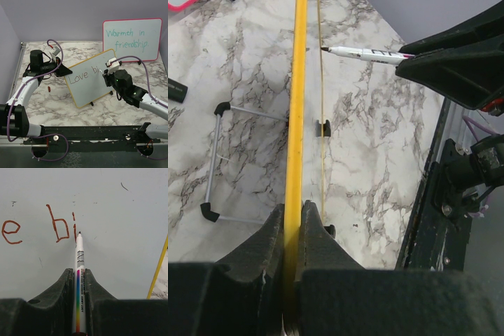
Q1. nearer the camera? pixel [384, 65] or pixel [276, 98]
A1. pixel [276, 98]

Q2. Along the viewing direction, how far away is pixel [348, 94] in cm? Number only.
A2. 55.6

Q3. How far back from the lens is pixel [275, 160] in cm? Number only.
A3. 41.1

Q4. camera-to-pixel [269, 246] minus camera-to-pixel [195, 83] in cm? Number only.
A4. -28.5

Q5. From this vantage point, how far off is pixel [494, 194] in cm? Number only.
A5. 74.4

